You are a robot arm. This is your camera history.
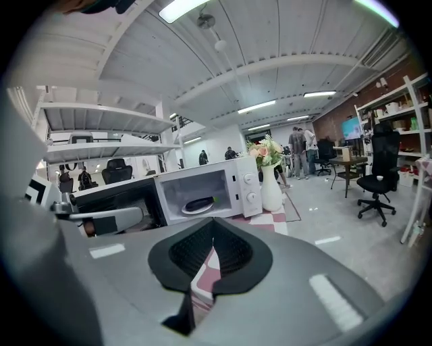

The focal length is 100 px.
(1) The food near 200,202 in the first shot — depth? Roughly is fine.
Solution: 17 in
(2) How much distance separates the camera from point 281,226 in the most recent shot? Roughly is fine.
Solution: 11 in
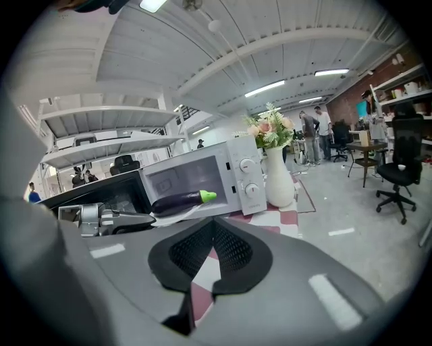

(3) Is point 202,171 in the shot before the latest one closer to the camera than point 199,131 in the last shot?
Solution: Yes
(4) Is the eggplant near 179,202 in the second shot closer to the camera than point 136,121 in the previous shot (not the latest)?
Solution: Yes
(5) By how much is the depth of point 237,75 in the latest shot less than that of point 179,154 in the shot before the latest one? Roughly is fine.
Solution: 120 in
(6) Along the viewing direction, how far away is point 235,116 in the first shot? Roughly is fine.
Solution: 153 in
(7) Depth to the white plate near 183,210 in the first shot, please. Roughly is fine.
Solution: 17 in
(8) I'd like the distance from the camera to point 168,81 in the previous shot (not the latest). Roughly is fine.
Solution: 65 in
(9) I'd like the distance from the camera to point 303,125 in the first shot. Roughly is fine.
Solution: 157 in
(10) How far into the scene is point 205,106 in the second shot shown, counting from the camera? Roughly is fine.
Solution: 129 in
